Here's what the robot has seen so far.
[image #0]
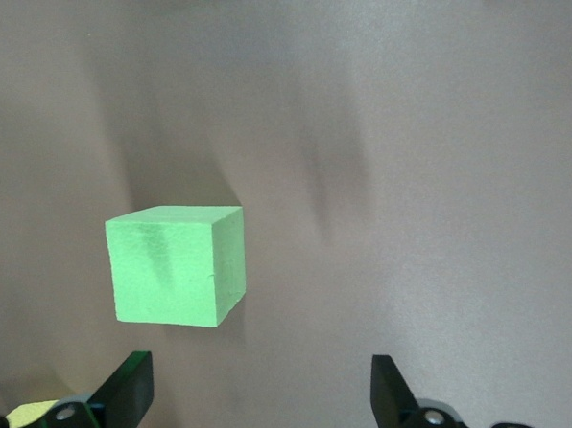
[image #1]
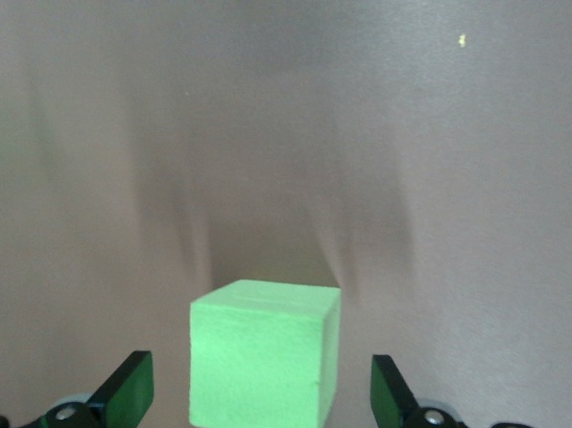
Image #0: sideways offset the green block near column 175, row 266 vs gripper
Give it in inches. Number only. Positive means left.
+1.9

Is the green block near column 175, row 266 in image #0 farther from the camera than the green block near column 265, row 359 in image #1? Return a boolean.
True

